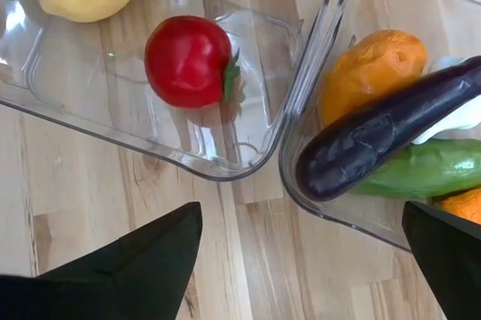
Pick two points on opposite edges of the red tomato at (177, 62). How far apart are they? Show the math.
Physical size ≈ 6.9 cm
Opposite edges: (144, 62), (237, 62)
Size in the image = 237 - 144 = 93 px
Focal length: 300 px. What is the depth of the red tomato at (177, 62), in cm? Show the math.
Depth = focal length * physical size / size in the image = 300 * 6.9 / 93 = 22.3 cm
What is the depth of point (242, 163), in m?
0.27
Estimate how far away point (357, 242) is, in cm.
26.2
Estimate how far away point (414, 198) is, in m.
0.24
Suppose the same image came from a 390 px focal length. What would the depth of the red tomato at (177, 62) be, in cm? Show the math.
Depth = focal length * physical size / size in the image = 390 * 6.9 / 93 = 28.9 cm
